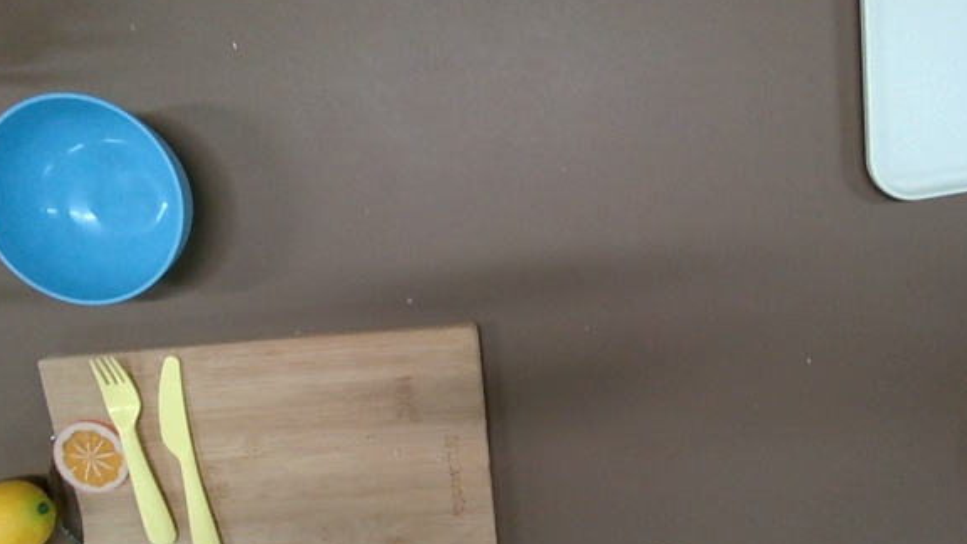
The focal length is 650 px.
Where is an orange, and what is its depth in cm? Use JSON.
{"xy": [89, 455], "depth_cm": 49.5}
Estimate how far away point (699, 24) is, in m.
0.45
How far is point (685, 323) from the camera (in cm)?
49.4
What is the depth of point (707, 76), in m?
0.46
